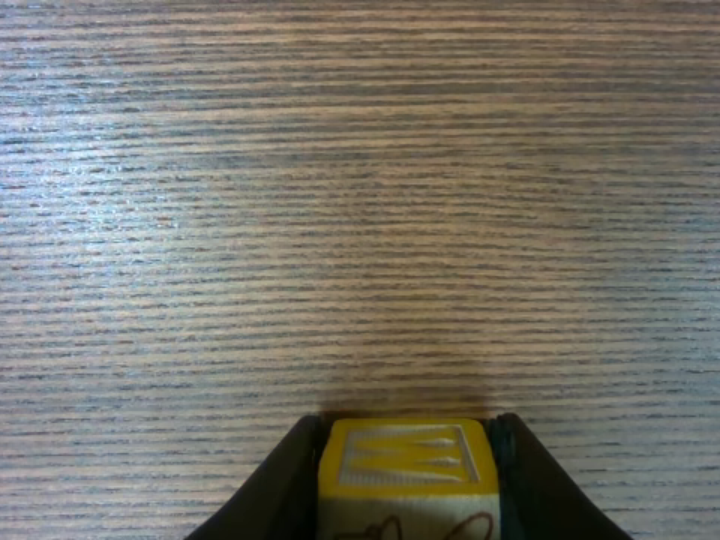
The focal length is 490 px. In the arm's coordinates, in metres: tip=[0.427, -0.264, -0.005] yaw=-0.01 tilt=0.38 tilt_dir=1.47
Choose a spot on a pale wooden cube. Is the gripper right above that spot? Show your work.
Pale wooden cube: pixel (408, 473)
Spot straight below the gripper: (406, 443)
Gap right in the picture ~ 0.000 m
Gap up in the picture ~ 0.003 m
Picture right, in the arm's axes = (cos(yaw), sin(yaw)) = (cos(-0.01), sin(-0.01)) = (1.000, -0.010)
Picture up, in the arm's axes = (-sin(yaw), cos(yaw)) = (0.010, 1.000)
Move = gap right * picture right + gap up * picture up = 0.000 * (1.000, -0.010) + 0.003 * (0.010, 1.000) = (0.000, 0.003) m
New position = tip + move = (0.427, -0.264) + (0.000, 0.003) = (0.427, -0.261) m
Distance to move = sqrt(0.000**2 + 0.003**2) = 0.003 m
Lined up (within 0.02 m)? 0.003 < 0.02, so yes
